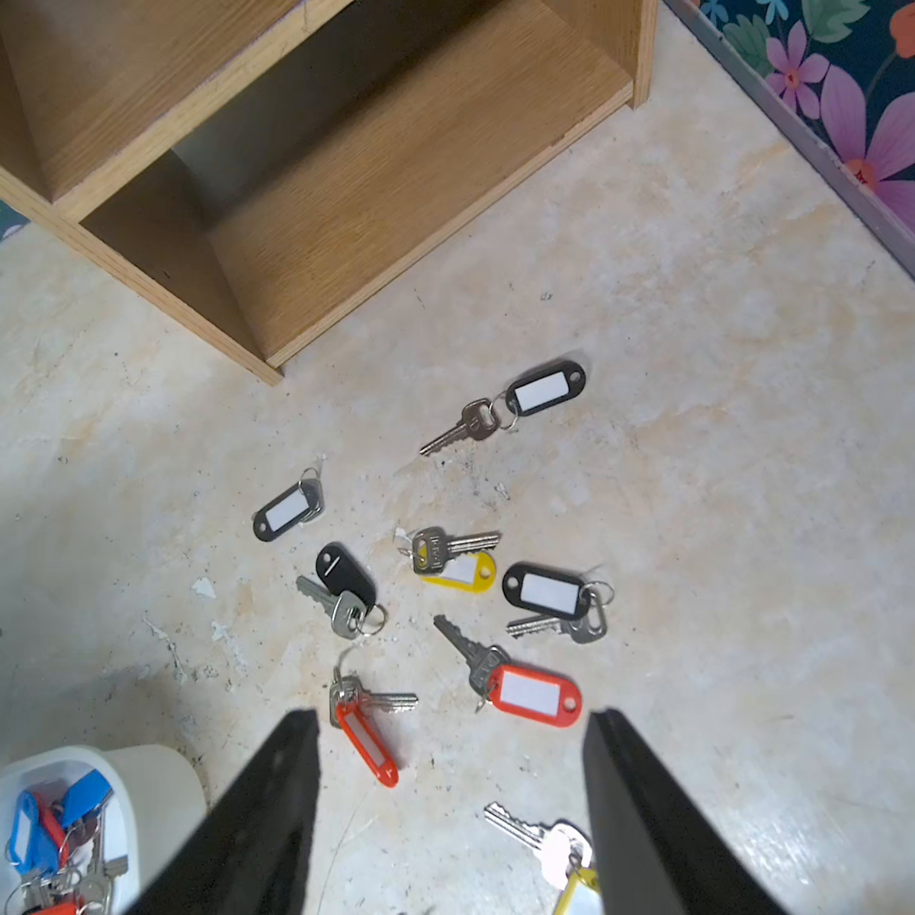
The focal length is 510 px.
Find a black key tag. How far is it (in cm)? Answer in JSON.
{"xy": [553, 592], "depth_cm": 27.7}
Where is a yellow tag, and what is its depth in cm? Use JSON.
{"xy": [467, 573], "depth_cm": 29.6}
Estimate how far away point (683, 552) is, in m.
0.27
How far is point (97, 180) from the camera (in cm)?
20.9
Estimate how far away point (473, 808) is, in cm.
26.3
